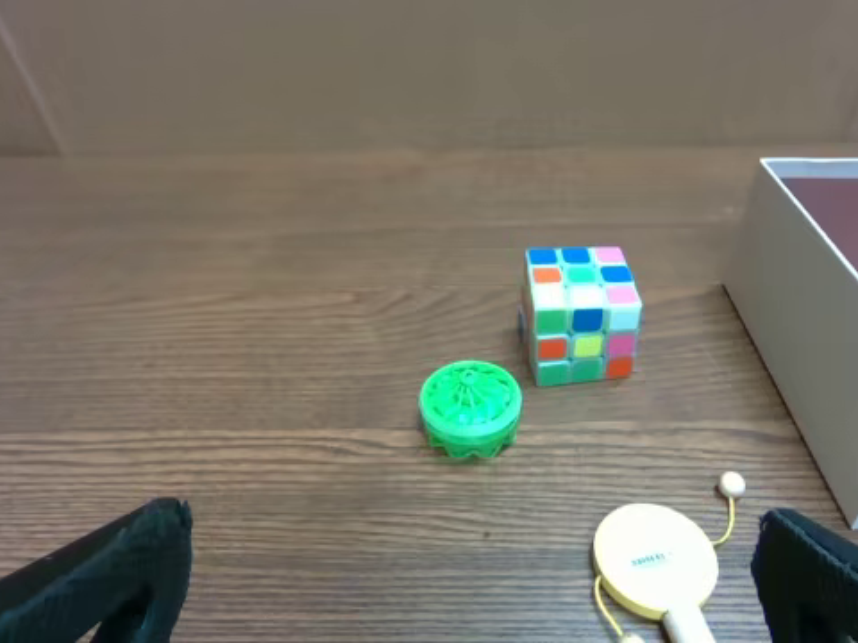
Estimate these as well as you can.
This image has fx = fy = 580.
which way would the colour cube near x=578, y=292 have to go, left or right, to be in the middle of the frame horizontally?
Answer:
Left
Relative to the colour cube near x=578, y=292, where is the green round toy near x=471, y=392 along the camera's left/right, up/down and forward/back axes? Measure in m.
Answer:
Left: 0.056 m, then down: 0.052 m, then back: 0.009 m
